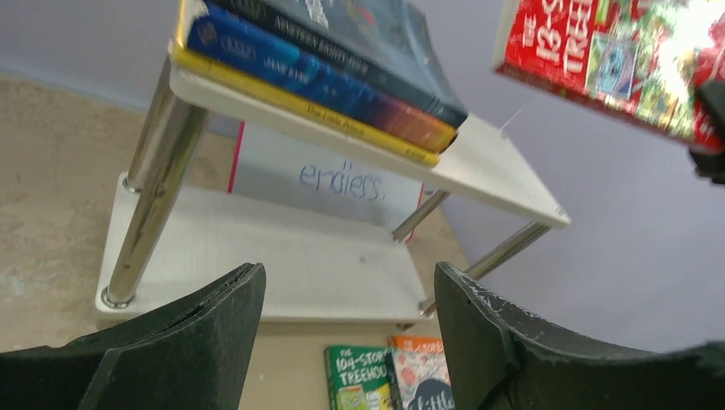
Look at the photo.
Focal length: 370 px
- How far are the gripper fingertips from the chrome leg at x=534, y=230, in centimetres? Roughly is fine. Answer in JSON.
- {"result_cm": 43}
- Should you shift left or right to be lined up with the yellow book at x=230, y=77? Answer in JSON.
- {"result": "left"}
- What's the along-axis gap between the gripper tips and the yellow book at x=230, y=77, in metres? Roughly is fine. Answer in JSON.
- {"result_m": 0.12}
